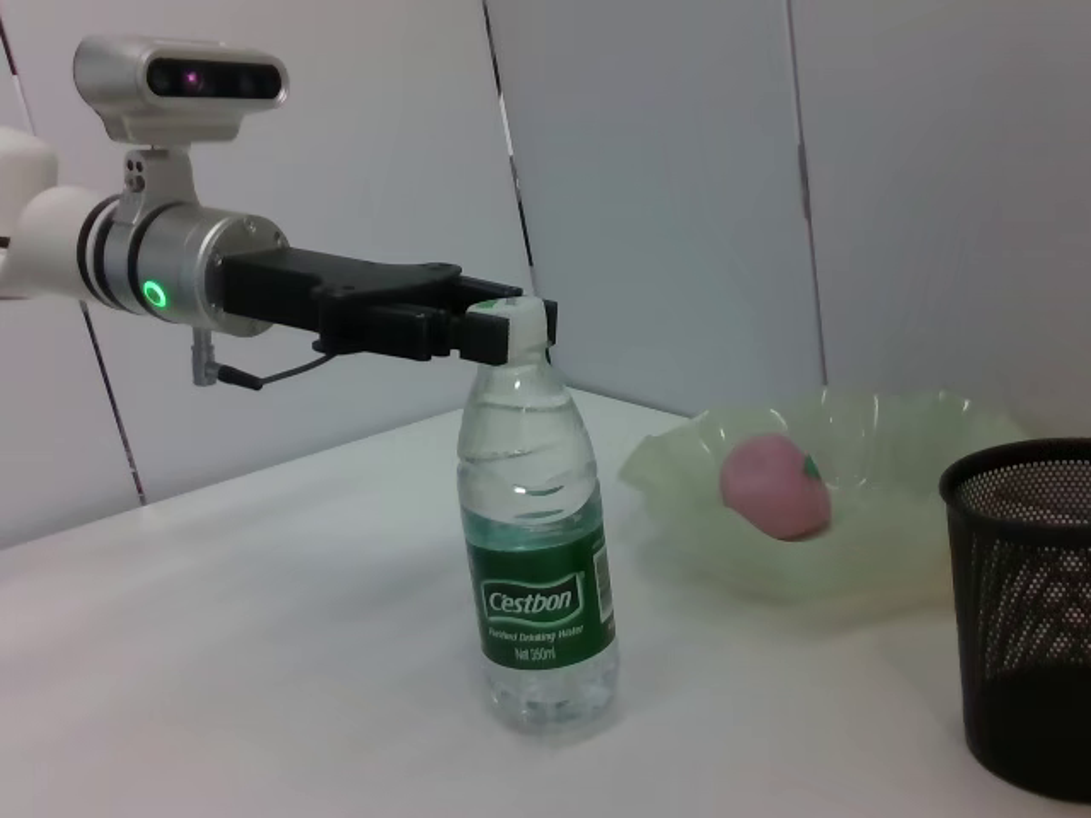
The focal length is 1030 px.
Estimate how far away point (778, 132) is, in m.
0.674
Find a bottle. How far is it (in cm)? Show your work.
Location: (537, 546)
Edges: (463, 519), (600, 500)
Size in pixels = √((600 - 463)² + (519 - 500)²) = 138 px
True size ≈ 5.8 cm
Depth = focal length × true size / size in pixels = 1030 × 5.8 / 138 = 43.3 cm
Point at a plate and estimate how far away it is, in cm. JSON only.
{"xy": [887, 564], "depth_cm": 53.0}
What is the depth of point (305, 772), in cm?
45.4
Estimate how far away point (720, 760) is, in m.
0.414
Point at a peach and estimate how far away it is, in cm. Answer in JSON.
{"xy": [776, 483], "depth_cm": 57.9}
